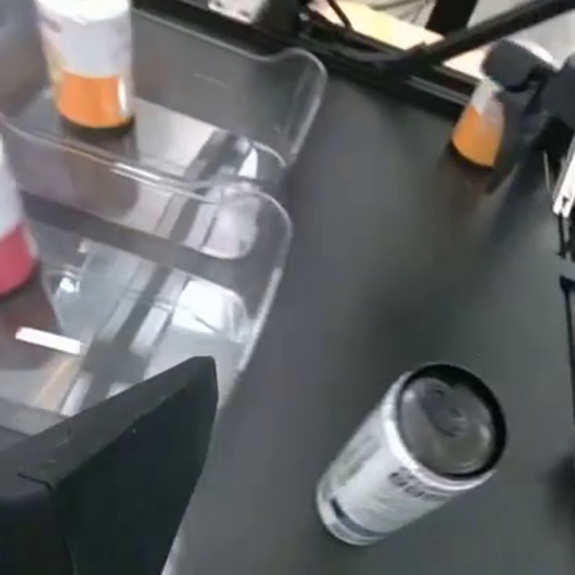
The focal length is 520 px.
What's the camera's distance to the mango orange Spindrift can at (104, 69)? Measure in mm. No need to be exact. About 417 mm
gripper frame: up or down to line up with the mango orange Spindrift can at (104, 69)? Up
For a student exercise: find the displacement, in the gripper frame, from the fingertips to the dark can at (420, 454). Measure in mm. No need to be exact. Right: 19 mm, down: 85 mm, forward: 87 mm
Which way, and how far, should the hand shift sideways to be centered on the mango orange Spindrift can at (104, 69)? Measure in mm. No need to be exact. Left: 213 mm
